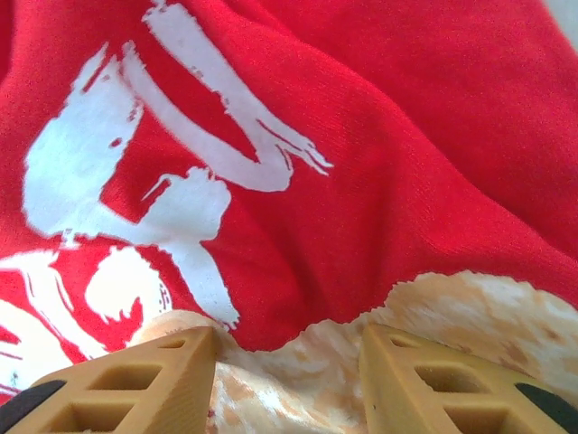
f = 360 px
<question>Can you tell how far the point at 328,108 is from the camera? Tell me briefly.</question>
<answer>I'd estimate 0.077 m.</answer>
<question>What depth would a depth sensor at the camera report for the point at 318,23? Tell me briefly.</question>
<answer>It's roughly 0.078 m from the lens.</answer>
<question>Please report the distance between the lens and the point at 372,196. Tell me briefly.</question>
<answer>Roughly 0.077 m.</answer>
